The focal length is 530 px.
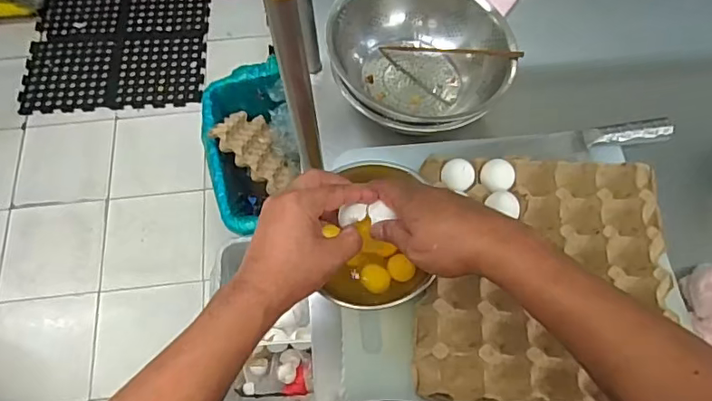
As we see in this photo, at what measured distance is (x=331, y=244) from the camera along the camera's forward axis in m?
0.477

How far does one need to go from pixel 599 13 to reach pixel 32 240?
1.614 meters

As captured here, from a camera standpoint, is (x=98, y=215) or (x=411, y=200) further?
(x=98, y=215)

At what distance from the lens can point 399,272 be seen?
0.603 meters

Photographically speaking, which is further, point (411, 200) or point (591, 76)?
point (591, 76)

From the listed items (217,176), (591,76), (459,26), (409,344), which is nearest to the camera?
(409,344)

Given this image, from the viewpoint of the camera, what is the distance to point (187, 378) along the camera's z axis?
38.0 cm

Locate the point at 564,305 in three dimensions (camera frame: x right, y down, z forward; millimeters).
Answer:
(158, 80, 396)

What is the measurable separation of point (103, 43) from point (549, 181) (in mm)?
1803

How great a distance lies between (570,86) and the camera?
0.918 metres

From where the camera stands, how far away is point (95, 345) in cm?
149.3

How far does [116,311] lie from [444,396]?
1.275 meters

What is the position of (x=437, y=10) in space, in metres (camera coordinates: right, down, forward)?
(0.112, -0.261, 0.729)

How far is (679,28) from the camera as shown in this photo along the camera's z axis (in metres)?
0.946

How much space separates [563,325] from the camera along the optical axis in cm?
39.7

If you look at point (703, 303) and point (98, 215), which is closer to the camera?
point (703, 303)

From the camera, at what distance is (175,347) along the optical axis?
0.403m

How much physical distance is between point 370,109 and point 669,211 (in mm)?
516

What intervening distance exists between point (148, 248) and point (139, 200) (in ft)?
0.551

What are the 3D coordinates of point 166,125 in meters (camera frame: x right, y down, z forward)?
(-0.631, -0.250, 1.776)

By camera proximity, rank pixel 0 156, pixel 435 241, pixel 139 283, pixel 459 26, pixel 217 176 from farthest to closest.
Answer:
pixel 0 156 > pixel 139 283 > pixel 217 176 > pixel 459 26 > pixel 435 241

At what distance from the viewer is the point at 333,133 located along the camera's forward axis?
811 millimetres

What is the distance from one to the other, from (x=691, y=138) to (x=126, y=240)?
1.464 metres
